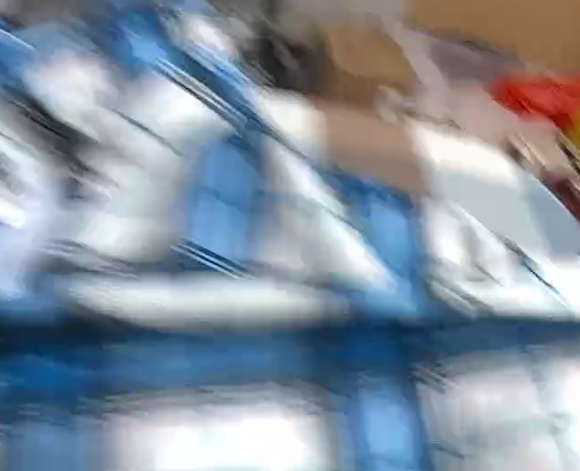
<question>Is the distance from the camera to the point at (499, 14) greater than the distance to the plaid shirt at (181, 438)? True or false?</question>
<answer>true</answer>
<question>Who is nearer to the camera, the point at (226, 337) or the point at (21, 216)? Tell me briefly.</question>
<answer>The point at (226, 337) is nearer the lens.</answer>
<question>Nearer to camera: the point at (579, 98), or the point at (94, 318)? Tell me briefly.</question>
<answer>The point at (94, 318) is closest.</answer>
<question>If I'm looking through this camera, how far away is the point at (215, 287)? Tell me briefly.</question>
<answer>It's roughly 18.5 cm from the lens.</answer>
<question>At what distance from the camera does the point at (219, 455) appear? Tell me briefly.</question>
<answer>It's 14.8 cm away.</answer>
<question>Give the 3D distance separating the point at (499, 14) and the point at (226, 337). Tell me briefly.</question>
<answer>Approximately 183.9 cm.</answer>
